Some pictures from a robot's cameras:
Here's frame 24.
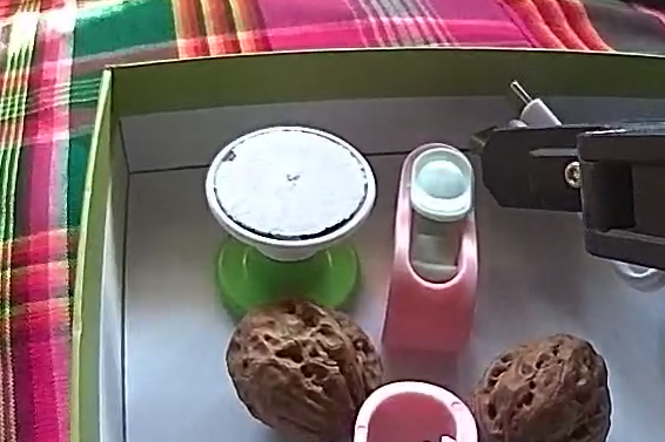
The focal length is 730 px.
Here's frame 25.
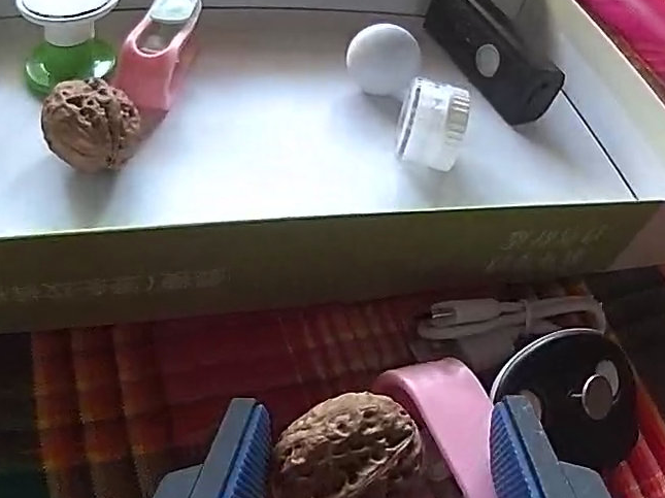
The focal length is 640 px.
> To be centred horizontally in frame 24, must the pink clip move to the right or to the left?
left
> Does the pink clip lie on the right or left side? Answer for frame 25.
left
